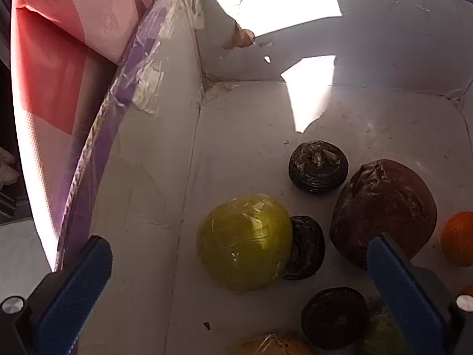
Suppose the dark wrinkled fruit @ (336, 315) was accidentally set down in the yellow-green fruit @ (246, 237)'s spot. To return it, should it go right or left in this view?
right
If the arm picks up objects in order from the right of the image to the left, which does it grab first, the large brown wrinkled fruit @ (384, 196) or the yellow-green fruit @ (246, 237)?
the large brown wrinkled fruit
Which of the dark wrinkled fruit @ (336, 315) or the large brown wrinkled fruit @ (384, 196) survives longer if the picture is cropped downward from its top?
the dark wrinkled fruit
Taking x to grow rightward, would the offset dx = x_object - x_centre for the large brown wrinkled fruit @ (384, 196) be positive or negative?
positive
